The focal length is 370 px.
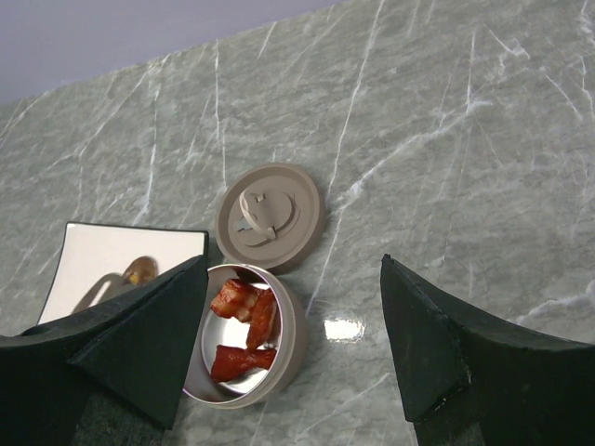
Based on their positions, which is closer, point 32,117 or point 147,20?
point 147,20

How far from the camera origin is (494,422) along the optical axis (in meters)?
0.063

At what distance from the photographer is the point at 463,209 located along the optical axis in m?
0.315

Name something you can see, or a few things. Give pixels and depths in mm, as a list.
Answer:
- table (446, 139): 345 mm

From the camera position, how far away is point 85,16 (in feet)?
1.675

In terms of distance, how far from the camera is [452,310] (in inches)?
3.51

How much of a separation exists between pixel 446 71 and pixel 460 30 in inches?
2.15

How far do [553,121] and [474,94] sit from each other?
0.073 metres

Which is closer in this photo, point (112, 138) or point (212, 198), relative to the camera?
point (212, 198)

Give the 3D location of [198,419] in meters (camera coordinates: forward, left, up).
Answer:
(0.328, 0.096, -0.180)

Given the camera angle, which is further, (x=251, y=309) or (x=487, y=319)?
(x=251, y=309)

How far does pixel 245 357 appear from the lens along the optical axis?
0.307 m

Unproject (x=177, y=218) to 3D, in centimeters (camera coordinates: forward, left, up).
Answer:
(42.6, 14.9, 0.3)

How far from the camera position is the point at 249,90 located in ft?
1.516

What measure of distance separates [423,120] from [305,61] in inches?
6.83

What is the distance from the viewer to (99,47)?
55.9 cm

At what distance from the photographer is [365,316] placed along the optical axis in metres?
0.311

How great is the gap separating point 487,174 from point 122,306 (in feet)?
1.031
